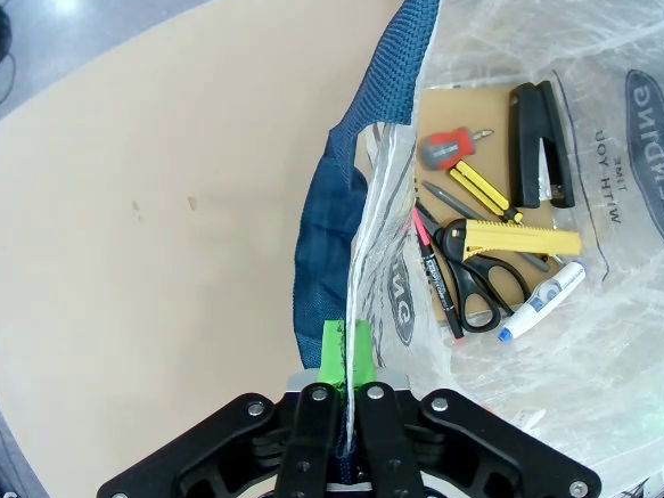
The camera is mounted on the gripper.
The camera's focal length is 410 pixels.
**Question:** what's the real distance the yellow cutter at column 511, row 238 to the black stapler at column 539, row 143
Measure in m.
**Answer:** 0.089

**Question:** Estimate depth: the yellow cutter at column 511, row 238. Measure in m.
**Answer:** 0.330

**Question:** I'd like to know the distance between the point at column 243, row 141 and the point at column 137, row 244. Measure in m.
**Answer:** 0.142

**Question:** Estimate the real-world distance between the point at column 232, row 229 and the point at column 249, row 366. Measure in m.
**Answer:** 0.130

